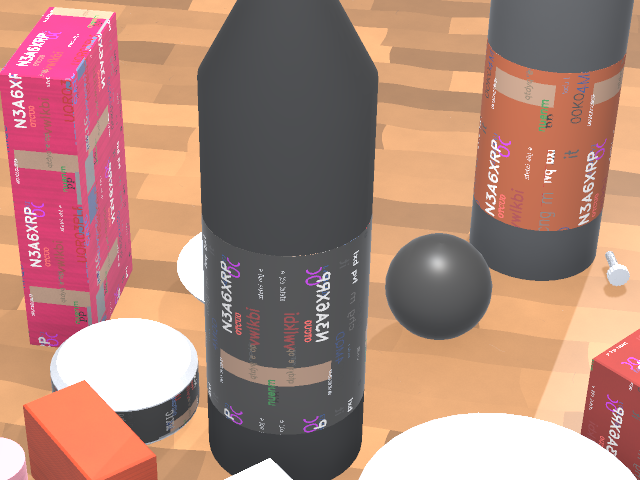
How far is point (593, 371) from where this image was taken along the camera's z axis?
0.781 meters

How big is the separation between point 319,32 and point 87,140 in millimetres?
216

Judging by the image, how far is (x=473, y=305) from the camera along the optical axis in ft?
2.838

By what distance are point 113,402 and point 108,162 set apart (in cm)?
16.0

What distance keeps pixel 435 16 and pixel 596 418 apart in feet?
1.969

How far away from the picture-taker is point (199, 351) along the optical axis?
2.904 ft

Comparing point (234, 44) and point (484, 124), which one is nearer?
point (234, 44)

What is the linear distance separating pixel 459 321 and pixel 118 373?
0.209 meters

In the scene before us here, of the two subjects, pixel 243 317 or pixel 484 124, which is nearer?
pixel 243 317

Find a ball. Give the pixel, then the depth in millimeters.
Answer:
(438, 286), 857 millimeters

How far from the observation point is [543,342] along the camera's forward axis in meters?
0.899

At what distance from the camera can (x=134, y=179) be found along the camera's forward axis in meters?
1.056

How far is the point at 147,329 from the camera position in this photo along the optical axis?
0.845 meters

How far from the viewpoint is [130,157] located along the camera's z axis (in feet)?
3.554

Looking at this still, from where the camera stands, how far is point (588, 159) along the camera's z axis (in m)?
0.911

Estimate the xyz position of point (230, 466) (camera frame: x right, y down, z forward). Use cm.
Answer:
(-5.0, 12.5, 78.9)

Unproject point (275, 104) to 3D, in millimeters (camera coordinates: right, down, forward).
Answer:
(-20, -62, 655)

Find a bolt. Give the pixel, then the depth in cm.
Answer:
(616, 271), 94.5 cm

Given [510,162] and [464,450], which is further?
[510,162]
